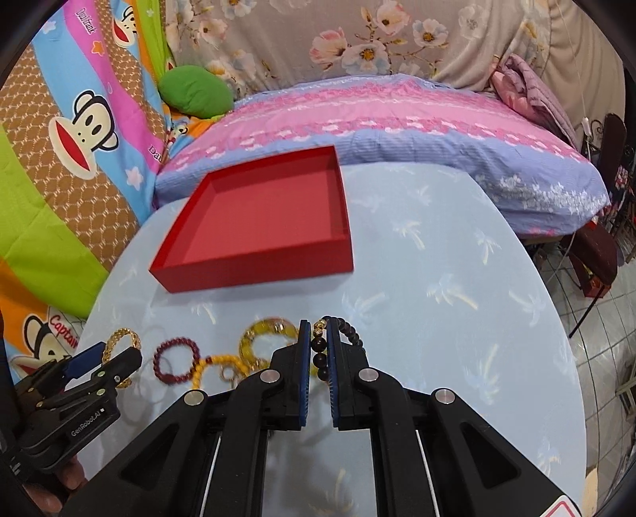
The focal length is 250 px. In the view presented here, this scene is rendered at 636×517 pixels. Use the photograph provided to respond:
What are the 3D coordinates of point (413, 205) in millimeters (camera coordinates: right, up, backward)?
(129, 85, -312)

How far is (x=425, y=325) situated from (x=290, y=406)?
0.174 meters

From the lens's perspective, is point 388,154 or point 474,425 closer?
point 474,425

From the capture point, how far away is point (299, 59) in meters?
0.824

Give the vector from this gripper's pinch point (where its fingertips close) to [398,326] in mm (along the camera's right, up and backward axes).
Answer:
(69, -16, -78)

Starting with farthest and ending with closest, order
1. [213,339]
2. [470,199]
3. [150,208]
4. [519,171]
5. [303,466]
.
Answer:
[150,208] → [519,171] → [470,199] → [213,339] → [303,466]

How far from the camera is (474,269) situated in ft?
0.749

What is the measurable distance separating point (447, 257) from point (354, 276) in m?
0.107

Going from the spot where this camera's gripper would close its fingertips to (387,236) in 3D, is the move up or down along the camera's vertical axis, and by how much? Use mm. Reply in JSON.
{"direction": "up", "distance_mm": 73}

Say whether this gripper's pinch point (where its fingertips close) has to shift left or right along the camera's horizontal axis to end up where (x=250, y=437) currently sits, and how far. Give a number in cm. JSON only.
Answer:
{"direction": "left", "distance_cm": 1.7}

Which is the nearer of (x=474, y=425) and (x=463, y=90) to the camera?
(x=474, y=425)

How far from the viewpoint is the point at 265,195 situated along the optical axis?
38.8 centimetres

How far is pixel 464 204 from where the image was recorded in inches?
11.78

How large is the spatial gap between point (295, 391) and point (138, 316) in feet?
1.023

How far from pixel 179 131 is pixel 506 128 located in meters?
1.007

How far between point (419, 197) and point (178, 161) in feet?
1.952

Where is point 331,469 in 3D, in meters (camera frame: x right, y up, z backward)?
(0.009, -0.150, -0.138)

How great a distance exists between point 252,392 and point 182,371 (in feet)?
0.664

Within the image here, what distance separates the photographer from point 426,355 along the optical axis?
0.604 ft

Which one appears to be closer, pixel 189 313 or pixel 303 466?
pixel 303 466

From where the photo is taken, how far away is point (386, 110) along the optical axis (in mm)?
543

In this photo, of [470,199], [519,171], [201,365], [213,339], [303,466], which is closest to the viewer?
[303,466]

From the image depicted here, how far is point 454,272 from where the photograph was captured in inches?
9.10

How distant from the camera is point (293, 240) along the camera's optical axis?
302 millimetres

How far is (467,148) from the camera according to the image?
380 millimetres

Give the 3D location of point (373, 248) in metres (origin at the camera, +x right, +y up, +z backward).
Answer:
(0.061, 0.021, -0.272)

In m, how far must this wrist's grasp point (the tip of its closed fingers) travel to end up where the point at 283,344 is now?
0.098
